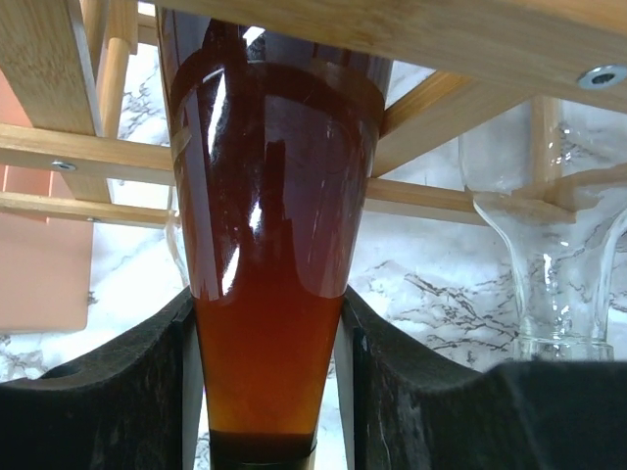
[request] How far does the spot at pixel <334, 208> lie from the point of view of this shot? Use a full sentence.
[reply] Seen from the camera, the spot at pixel <334, 208> lies at a depth of 0.099 m.
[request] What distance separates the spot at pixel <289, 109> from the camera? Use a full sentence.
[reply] The spot at pixel <289, 109> has a depth from the camera of 0.087 m.
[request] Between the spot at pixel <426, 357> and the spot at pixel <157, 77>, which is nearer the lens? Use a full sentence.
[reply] Looking at the spot at pixel <157, 77> and the spot at pixel <426, 357>, what sits nearer the lens is the spot at pixel <426, 357>.
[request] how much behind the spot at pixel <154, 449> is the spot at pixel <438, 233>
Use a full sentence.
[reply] Along the optical axis, the spot at pixel <438, 233> lies beyond the spot at pixel <154, 449> by 0.161 m.
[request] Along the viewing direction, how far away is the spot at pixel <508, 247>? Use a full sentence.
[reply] The range from the camera to the spot at pixel <508, 247> is 0.216 m.
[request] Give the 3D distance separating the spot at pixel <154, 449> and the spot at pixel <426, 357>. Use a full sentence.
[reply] The vector from the spot at pixel <154, 449> to the spot at pixel <426, 357> has a length of 0.055 m.
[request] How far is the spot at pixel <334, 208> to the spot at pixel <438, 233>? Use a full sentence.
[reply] The spot at pixel <334, 208> and the spot at pixel <438, 233> are 0.153 m apart.
